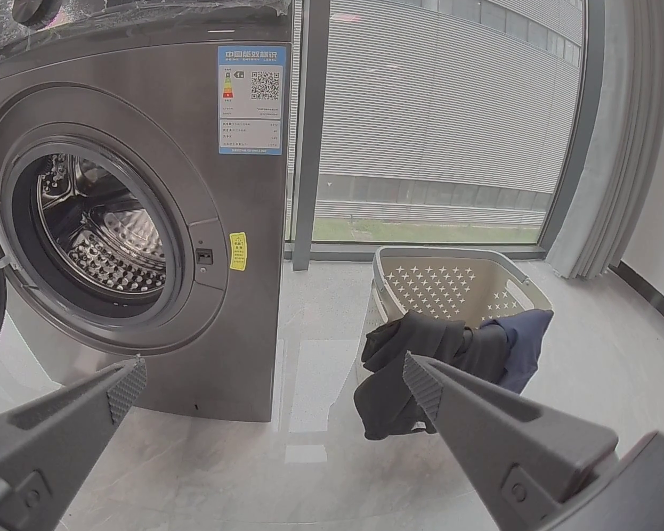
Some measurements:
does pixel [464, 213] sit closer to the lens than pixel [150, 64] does No.
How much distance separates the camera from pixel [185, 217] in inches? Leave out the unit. 11.8
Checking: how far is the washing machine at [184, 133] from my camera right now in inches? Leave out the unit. 9.3
